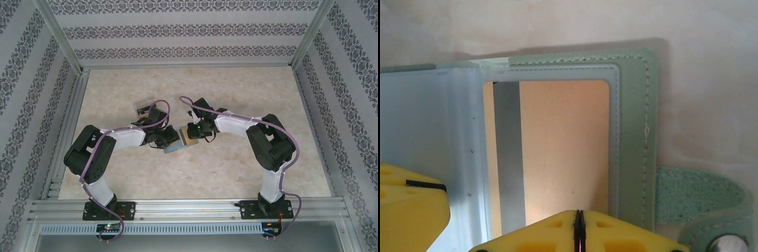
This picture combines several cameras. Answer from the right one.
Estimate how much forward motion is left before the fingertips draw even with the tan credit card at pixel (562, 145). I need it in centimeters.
2.0 centimeters
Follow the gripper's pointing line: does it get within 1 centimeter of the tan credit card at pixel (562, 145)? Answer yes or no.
no
